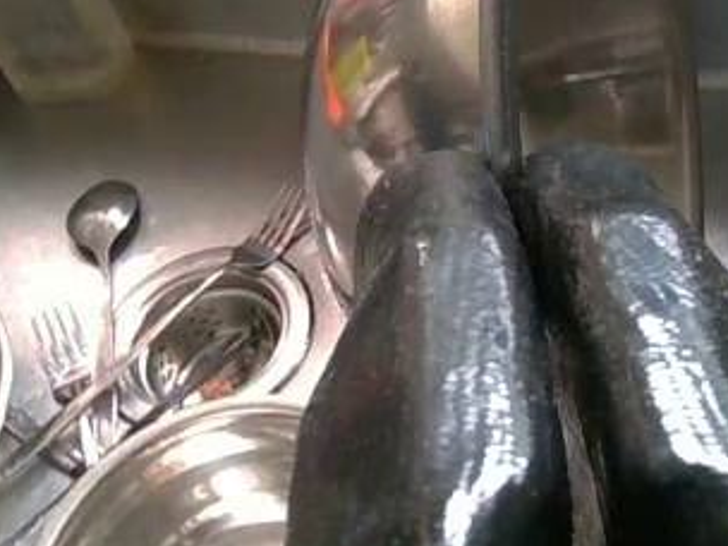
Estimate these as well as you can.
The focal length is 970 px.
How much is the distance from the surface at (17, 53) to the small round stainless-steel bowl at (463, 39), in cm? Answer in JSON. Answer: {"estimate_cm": 49.3}
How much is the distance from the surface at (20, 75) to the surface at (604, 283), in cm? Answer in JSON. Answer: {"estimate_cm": 55.0}
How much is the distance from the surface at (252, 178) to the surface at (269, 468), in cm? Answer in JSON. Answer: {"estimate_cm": 18.9}
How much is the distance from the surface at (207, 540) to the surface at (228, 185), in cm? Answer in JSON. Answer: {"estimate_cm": 20.6}
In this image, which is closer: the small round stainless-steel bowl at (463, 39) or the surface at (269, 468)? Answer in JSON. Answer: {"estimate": "small round stainless-steel bowl at (463, 39)"}
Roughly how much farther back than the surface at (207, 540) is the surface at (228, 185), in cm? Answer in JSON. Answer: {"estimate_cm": 14.1}
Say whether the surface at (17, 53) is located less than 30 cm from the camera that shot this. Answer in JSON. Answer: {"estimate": false}
